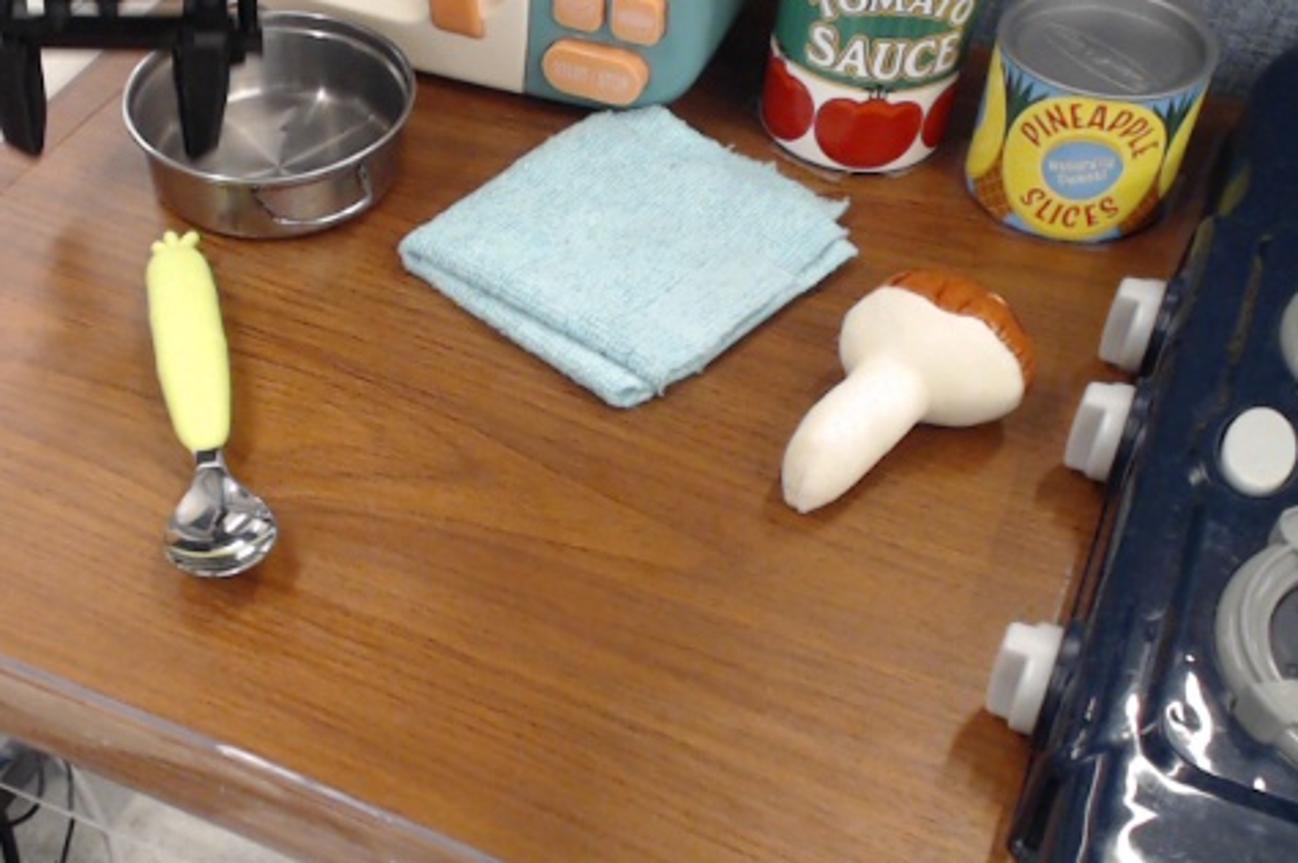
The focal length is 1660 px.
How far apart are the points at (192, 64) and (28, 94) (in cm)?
5.7
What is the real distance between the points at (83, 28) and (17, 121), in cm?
4.0
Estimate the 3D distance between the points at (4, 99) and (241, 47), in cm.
7.8
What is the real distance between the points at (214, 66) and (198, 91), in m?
0.01
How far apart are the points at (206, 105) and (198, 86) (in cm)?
0.8
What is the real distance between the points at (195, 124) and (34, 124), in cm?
5.4
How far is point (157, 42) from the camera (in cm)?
53.5
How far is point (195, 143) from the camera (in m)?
0.56
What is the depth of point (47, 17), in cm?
53.1
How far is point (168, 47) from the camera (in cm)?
53.7
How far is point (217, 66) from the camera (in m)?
0.53
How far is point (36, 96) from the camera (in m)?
0.56
